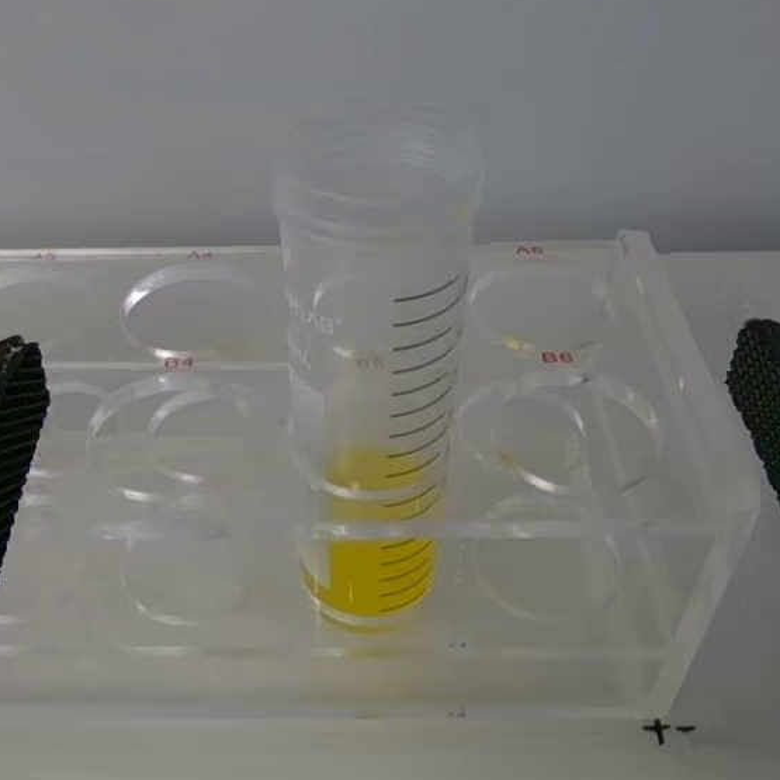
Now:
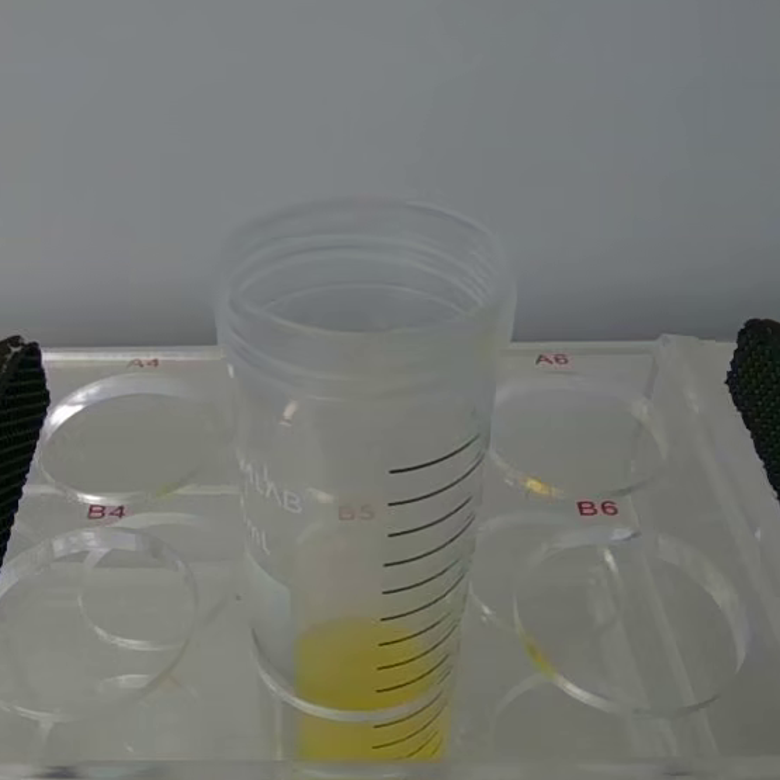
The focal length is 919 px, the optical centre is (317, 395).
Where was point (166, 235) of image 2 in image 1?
[209, 151]
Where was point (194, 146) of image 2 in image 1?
[234, 73]
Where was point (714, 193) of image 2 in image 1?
[687, 112]
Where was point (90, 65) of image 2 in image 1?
[145, 2]
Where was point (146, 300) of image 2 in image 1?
[191, 209]
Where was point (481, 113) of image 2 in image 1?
[482, 42]
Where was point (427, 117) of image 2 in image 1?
[436, 46]
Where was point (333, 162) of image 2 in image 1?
[354, 86]
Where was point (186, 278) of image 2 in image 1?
[225, 190]
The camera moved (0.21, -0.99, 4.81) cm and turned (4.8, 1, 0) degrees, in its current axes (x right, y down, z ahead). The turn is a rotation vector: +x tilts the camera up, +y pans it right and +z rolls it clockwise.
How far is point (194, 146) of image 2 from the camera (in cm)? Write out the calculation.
In image 1: (234, 73)
Lens distortion: small
Corrected for the turn = (234, 73) rotated by (-4.8, -1, 0) degrees = (220, 157)
Shift in x = 220 - 194 = 26 px
Pixels from centre = 220 - 317 = -97 px
Depth = (focal length * move right - pixels from centre * move ahead) / shift = (919 * 0.21 - (-97) * 4.81) / 26 = (192.99 - (-466.57)) / 26 = 659.56 / 26 = 25.4 cm
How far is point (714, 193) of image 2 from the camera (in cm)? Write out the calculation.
In image 1: (687, 112)
Lens distortion: small
Corrected for the turn = (687, 112) rotated by (-4.8, -1, 0) degrees = (661, 196)
Shift in x = 661 - 714 = -53 px
Pixels from centre = 661 - 317 = 344 px
Depth = (focal length * move right - pixels from centre * move ahead) / shift = (919 * 0.21 - 344 * 4.81) / (-53) = (192.99 - 1654.64) / (-53) = -1461.65 / (-53) = 27.6 cm
